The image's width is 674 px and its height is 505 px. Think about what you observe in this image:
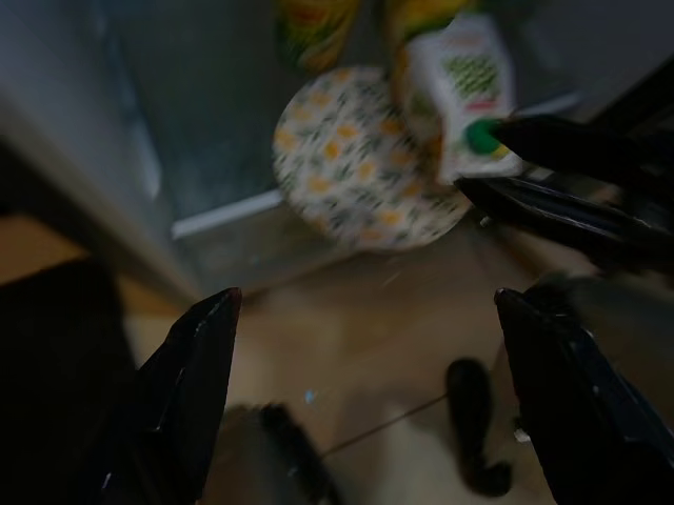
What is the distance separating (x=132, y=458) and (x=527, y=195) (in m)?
0.177

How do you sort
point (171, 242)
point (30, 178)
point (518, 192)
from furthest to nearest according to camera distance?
point (171, 242) > point (518, 192) > point (30, 178)

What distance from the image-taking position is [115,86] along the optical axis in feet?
0.904

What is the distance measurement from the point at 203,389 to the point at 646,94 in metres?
0.379

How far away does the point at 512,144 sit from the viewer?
0.779 ft

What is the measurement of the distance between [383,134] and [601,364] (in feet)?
0.853

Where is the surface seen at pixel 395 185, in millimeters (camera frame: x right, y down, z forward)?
(42, -50, 299)

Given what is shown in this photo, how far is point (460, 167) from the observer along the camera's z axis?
0.260m

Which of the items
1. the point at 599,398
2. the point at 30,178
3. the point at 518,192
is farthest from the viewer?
the point at 518,192

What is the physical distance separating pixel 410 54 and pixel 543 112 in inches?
5.49

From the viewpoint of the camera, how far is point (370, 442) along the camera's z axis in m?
0.499

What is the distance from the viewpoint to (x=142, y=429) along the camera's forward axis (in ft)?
0.205

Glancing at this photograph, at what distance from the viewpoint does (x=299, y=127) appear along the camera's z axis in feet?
0.975

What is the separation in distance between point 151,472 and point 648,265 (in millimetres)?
196

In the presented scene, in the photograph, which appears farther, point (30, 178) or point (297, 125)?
point (297, 125)

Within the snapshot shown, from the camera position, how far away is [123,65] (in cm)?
29.8

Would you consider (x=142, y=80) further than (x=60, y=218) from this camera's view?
Yes

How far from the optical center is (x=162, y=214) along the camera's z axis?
0.269m

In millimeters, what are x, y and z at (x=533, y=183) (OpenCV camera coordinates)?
(91, -33, 192)

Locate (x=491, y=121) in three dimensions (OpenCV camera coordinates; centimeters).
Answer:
(9.7, -8.3, 25.9)

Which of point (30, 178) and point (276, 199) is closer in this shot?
point (30, 178)

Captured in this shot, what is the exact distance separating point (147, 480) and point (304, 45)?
0.286m

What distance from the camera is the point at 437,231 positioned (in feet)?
0.960
